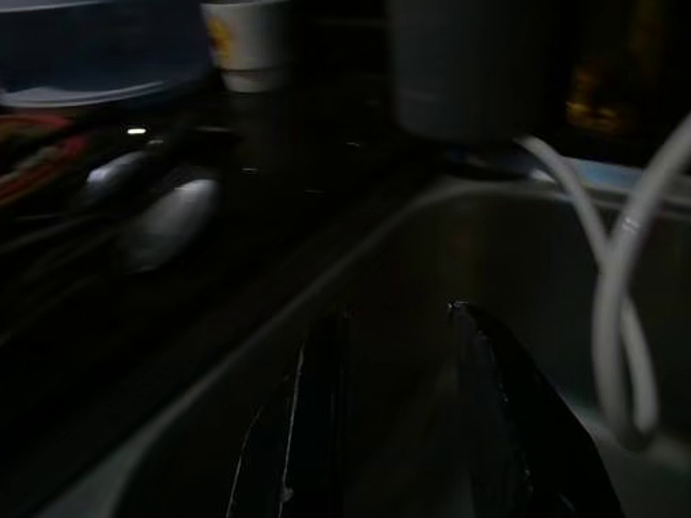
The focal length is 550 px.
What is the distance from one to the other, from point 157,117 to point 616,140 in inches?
14.49

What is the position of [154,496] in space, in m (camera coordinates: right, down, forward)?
(-0.072, 0.090, 0.209)

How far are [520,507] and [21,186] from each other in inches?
13.27

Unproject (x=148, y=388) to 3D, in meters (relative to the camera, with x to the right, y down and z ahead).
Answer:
(-0.080, 0.052, 0.224)

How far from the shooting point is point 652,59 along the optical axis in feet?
1.097

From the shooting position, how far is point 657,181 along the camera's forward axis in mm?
211

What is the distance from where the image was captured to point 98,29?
50.2 cm

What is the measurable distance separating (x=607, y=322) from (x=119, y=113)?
43.8 cm

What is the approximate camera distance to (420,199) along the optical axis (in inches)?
14.64

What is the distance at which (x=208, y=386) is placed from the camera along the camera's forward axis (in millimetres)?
240

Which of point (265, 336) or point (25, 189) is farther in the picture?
point (25, 189)

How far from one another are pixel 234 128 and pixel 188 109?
0.274 feet

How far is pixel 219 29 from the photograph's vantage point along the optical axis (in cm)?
49.4

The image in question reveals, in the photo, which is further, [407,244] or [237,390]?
[407,244]

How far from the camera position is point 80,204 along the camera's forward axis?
299 millimetres

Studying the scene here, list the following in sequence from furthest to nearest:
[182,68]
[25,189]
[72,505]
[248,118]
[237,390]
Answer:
[182,68] > [248,118] > [25,189] > [237,390] > [72,505]

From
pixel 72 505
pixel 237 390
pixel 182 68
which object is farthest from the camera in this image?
pixel 182 68

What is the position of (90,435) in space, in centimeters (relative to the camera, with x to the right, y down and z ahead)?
(-9.5, 6.5, 20.5)

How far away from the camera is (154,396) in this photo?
22.5 centimetres

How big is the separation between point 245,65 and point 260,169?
0.197 meters

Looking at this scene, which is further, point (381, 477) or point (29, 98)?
point (29, 98)

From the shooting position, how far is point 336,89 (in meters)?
0.508

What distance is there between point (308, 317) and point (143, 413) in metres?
0.099
